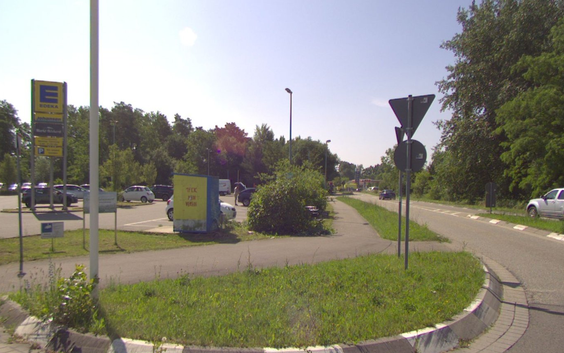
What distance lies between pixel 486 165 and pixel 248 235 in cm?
3936

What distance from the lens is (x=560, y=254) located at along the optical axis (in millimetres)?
11055

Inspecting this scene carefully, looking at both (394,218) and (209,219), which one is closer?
(209,219)

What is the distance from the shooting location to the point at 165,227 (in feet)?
55.1

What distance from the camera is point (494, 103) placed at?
39.3 meters

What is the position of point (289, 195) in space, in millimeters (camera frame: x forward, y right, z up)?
(16950, 265, -745)

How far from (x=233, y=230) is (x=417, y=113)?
10.2 metres

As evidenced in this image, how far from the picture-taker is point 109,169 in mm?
31804

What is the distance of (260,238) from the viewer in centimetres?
1439

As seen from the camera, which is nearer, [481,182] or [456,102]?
[481,182]

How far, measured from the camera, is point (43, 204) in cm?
2958

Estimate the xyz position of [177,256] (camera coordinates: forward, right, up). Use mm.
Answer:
(9879, -2602, -1911)

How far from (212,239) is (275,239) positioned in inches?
88.0

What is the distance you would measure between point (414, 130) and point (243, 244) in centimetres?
665

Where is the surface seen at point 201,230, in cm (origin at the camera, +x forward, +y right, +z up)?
(1455, -295, -191)

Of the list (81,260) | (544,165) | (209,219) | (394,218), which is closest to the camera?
(81,260)

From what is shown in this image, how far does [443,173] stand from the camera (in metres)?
46.7

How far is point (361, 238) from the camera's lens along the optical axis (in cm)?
1522

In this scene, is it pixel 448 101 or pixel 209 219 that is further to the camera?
pixel 448 101

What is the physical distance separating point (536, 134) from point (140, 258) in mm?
30338

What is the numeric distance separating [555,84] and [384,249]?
26187 millimetres

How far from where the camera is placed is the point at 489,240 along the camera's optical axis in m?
14.1

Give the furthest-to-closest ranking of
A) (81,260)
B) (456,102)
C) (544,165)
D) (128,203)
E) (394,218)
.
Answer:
(456,102), (128,203), (544,165), (394,218), (81,260)
